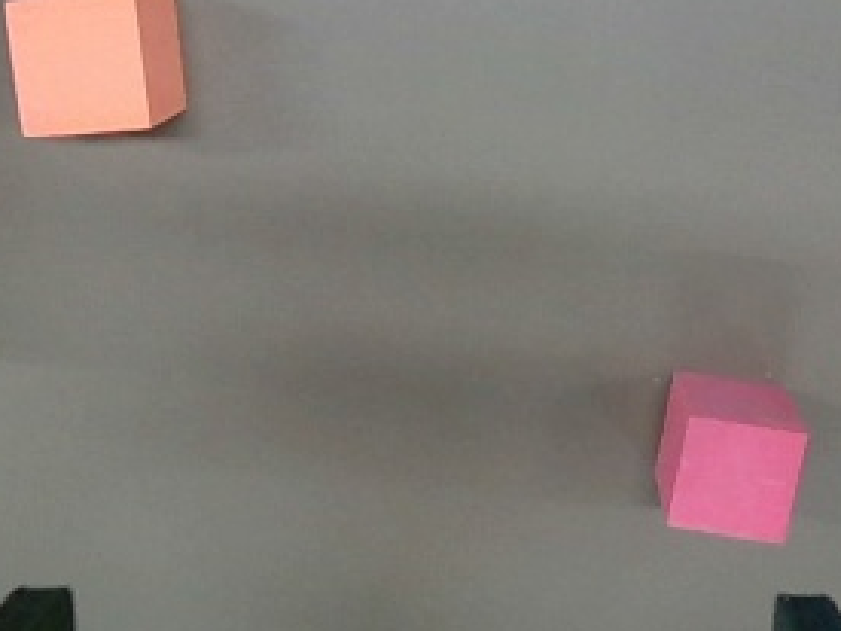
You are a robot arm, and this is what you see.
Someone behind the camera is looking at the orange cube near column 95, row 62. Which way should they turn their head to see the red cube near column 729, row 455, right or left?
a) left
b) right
b
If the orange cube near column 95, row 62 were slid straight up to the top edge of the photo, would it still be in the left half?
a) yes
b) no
a
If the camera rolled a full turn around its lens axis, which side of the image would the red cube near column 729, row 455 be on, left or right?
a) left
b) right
b
